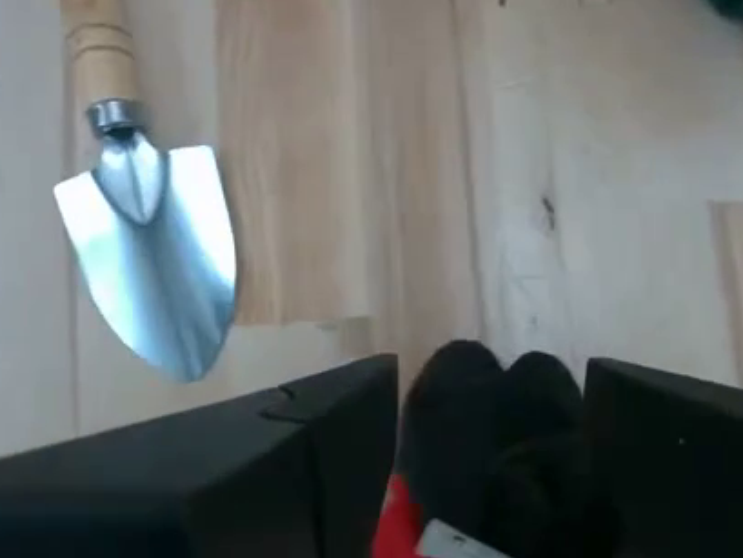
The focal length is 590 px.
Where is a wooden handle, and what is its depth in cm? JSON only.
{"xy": [100, 49], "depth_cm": 17.6}
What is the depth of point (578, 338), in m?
0.184
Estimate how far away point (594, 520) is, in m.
0.116
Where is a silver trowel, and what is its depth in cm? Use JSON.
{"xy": [144, 204], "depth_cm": 17.7}
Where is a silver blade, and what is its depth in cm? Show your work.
Location: (157, 266)
Edges: (86, 280), (233, 240)
Apparent size = √((233 − 86)² + (280 − 240)²) = 152 px
Physical size ≈ 4.5 cm
Distance = focal length × physical size ÷ apparent size = 590 × 4.5 ÷ 152 = 17.5 cm
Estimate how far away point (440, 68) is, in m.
0.192
